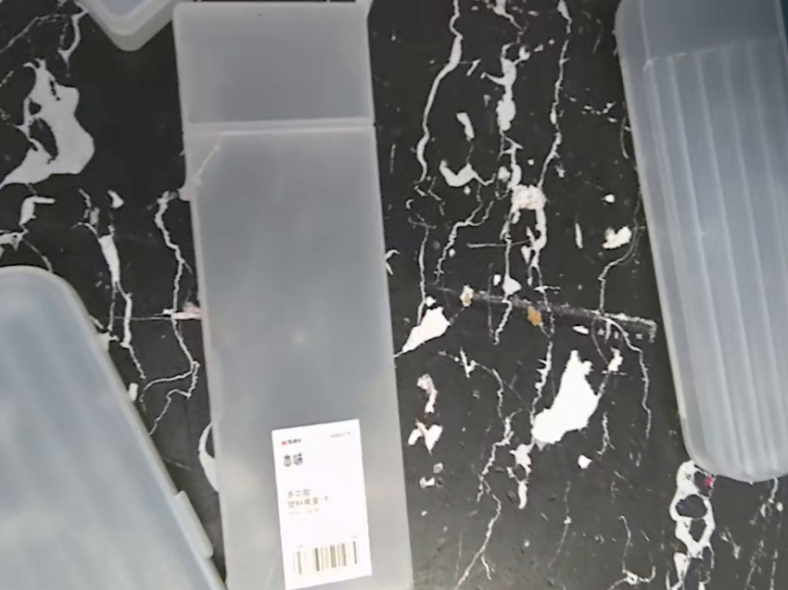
The span of the barcode label at (321, 485) from edge to edge is 3 centimetres.
The barcode label at (321, 485) has a depth from the camera of 23 centimetres.
The actual length of the barcode label at (321, 485) is close to 5 centimetres.
